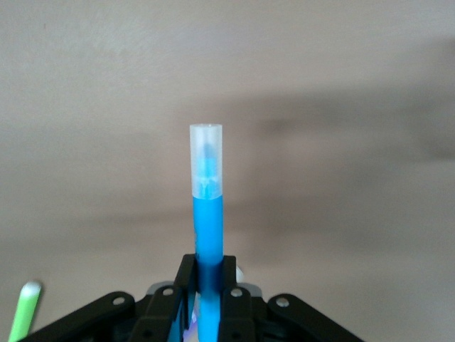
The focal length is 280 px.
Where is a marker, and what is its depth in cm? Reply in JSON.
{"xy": [206, 135], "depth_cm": 12.4}
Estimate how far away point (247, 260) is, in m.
0.256
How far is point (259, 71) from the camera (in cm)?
20.3
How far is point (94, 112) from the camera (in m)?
0.216
